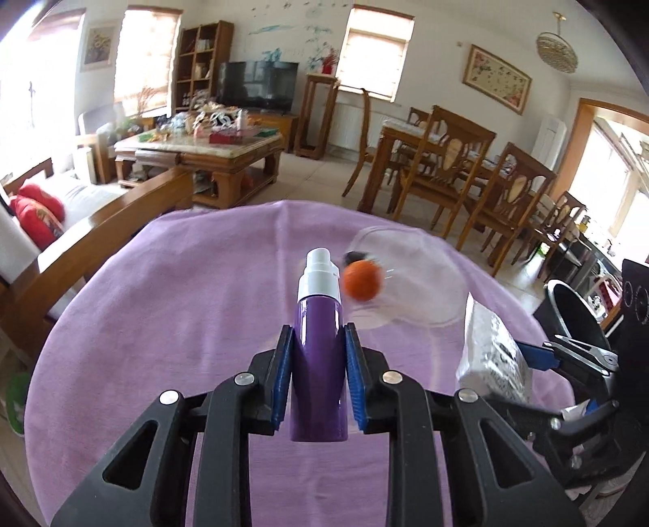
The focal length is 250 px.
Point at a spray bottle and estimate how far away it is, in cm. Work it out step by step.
Position in the image: (319, 357)
Opposite edges: (295, 345), (344, 345)
Apparent size = 344 − 295 = 49 px
Physical size ≈ 2.2 cm
Distance = focal length × physical size ÷ apparent size = 250 × 2.2 ÷ 49 = 11.2 cm
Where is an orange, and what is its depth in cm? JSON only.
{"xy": [362, 281], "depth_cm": 22.8}
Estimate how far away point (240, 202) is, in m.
1.666
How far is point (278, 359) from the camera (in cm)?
9.5
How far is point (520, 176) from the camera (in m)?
1.143
